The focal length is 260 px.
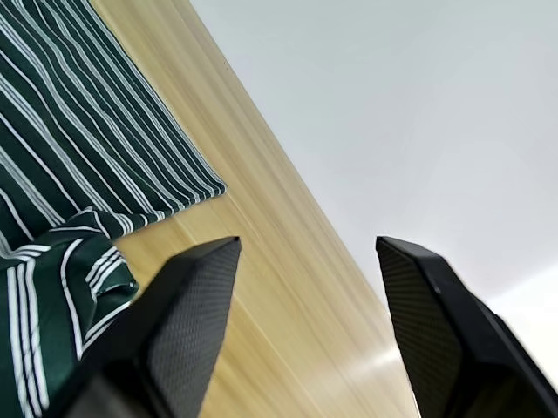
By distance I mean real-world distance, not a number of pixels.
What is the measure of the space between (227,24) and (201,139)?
0.333 meters

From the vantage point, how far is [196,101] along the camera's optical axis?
421 mm

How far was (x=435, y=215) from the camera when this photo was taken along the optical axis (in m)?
0.606

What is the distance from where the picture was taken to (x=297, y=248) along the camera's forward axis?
1.503ft

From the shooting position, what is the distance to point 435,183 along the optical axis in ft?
1.910

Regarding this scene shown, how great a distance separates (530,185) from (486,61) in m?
0.272

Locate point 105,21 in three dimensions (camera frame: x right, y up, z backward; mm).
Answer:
(-227, 260, -333)

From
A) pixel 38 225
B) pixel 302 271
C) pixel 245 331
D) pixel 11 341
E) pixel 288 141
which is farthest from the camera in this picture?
pixel 288 141

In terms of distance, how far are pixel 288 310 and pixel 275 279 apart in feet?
0.138

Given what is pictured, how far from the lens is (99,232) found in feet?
0.541

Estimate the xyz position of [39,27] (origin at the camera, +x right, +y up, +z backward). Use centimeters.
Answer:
(-23.0, 18.6, -24.0)

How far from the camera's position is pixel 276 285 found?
0.345 metres

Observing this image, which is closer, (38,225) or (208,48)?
(38,225)

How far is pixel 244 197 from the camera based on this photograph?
39.5cm

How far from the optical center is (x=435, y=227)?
615mm

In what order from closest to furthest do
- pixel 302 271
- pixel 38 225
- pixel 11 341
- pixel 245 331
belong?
pixel 11 341 < pixel 38 225 < pixel 245 331 < pixel 302 271

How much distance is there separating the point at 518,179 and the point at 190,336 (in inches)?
28.42

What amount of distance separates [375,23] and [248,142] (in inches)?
12.99

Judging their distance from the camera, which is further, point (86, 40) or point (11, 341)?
point (86, 40)

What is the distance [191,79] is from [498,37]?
1.850 ft

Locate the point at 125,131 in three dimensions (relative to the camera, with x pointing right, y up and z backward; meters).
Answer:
(-0.161, 0.095, -0.269)

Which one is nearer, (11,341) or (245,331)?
(11,341)

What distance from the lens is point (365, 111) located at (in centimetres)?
55.7
